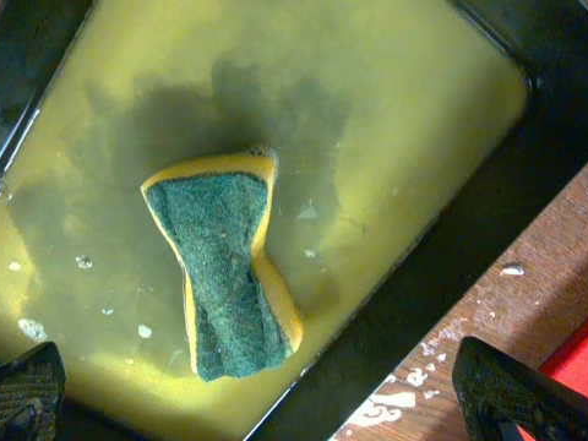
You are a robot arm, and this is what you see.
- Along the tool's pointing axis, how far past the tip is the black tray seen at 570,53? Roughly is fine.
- 86 millimeters
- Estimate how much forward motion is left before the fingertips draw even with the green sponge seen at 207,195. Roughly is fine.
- 65 millimeters
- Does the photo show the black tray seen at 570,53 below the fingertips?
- No
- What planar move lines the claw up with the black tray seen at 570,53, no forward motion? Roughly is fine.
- Right 113 millimeters, up 64 millimeters
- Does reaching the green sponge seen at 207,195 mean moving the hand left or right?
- Left
